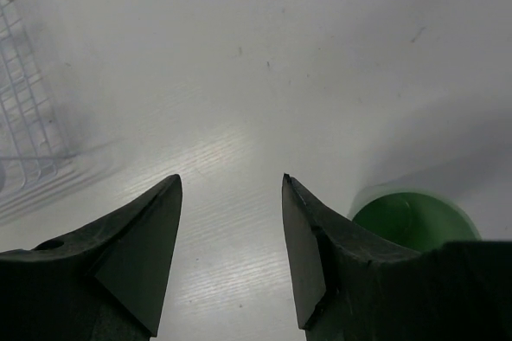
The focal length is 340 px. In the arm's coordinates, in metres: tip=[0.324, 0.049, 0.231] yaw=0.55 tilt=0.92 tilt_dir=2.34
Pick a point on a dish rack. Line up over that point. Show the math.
Dish rack: pixel (13, 151)
Spot straight below the gripper: (296, 164)
Gap right in the image ≈ -0.384 m
Gap up in the image ≈ 0.010 m
Image right, in the arm's axes = (cos(yaw), sin(yaw)) = (cos(0.55), sin(0.55)) = (0.853, 0.523)
Image up, in the arm's axes = (-sin(yaw), cos(yaw)) = (-0.523, 0.853)
Move = gap right × image right + gap up × image up = -0.384 × (0.853, 0.523) + 0.010 × (-0.523, 0.853) = (-0.333, -0.192) m
Goal = tip + move = (0.324, 0.049) + (-0.333, -0.192) = (-0.009, -0.143) m
Length of the move = √((-0.333)² + (-0.192)²) = 0.384 m
Lined up already (within 0.02 m)? 0.384 ≥ 0.02, so no
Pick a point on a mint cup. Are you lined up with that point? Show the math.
Mint cup: pixel (417, 220)
Spot straight below the gripper: (296, 164)
Gap right in the image ≈ 0.115 m
Gap up in the image ≈ -0.052 m
Image right, in the arm's axes = (cos(yaw), sin(yaw)) = (cos(0.55), sin(0.55)) = (0.853, 0.523)
Image up, in the arm's axes = (-sin(yaw), cos(yaw)) = (-0.523, 0.853)
Move = gap right × image right + gap up × image up = 0.115 × (0.853, 0.523) + (-0.052) × (-0.523, 0.853) = (0.125, 0.016) m
Goal = tip + move = (0.324, 0.049) + (0.125, 0.016) = (0.449, 0.065) m
Length of the move = √(0.125² + 0.016²) = 0.126 m
Lined up (within 0.02 m)? 0.126 ≥ 0.02, so no
